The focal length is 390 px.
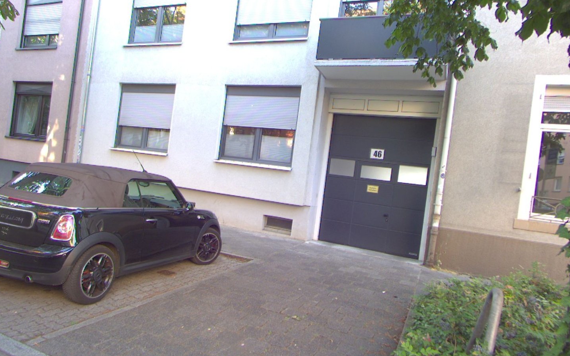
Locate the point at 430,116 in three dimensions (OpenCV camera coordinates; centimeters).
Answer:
(317, -129, 870)

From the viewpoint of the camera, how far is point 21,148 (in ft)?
42.9

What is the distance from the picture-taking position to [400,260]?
8376 millimetres

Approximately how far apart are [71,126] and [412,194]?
10.4 metres

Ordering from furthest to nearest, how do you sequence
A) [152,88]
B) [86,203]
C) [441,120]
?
[152,88] → [441,120] → [86,203]

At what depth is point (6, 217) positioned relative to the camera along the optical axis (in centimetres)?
394

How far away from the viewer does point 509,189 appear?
25.0 feet

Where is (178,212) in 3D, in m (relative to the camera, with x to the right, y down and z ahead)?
(-1.54, 0.48, 5.56)

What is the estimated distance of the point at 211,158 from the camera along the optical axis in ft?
33.2

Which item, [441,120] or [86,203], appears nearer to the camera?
[86,203]

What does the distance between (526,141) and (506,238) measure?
5.88 ft

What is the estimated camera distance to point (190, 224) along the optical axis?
230 inches

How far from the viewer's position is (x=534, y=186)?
7.57 m

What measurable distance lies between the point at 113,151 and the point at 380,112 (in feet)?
25.2

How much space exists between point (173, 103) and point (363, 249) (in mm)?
6251

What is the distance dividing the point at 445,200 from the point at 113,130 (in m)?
9.25

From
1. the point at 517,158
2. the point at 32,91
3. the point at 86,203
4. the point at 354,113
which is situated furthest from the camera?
the point at 32,91

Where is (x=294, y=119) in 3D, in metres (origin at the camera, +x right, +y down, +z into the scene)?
(0.23, -1.35, 9.40)

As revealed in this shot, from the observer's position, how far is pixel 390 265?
775 centimetres

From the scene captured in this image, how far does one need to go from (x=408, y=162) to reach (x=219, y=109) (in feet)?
15.8

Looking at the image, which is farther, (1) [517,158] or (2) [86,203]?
(1) [517,158]

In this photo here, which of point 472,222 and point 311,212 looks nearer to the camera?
point 472,222

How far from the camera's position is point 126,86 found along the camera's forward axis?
1153cm
